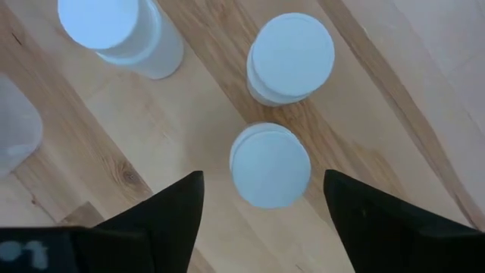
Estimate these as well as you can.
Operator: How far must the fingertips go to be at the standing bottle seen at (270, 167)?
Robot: ~0.7 cm
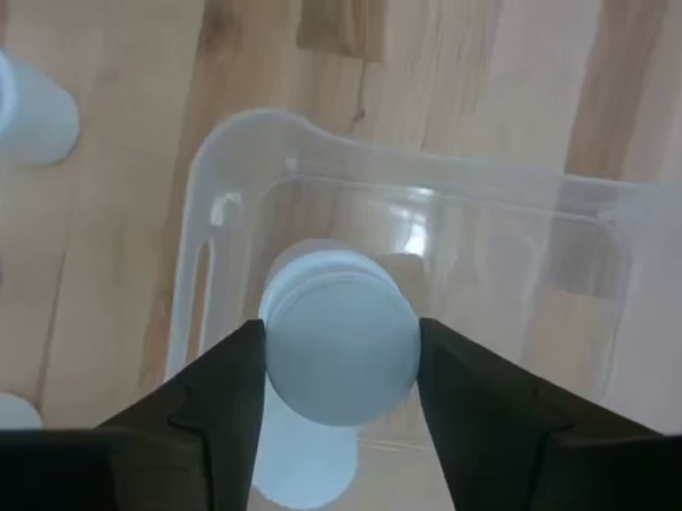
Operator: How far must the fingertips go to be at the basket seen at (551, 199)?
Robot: ~15.5 cm
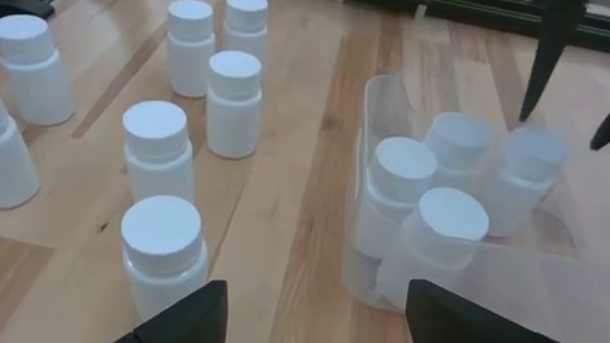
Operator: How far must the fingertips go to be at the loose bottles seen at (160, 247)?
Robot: ~9.5 cm
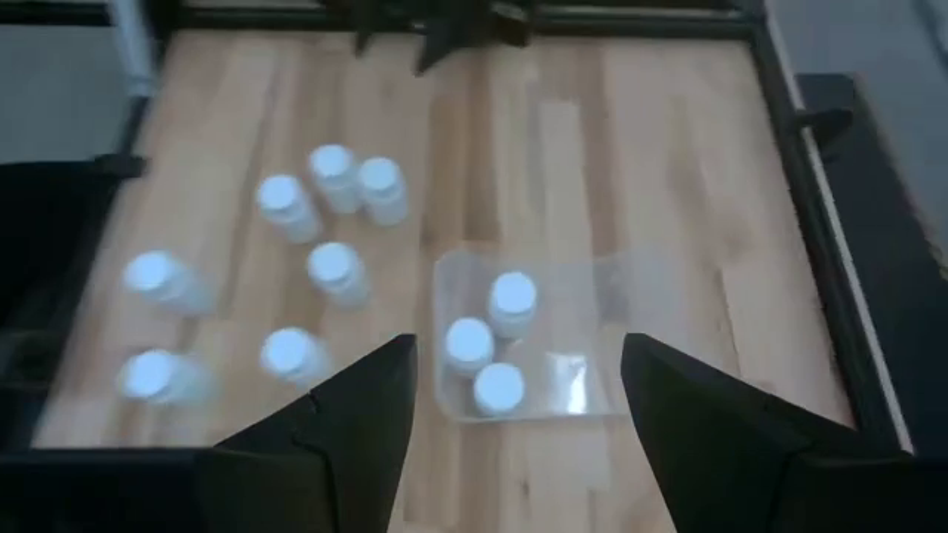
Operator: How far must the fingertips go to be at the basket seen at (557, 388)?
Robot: ~34.9 cm
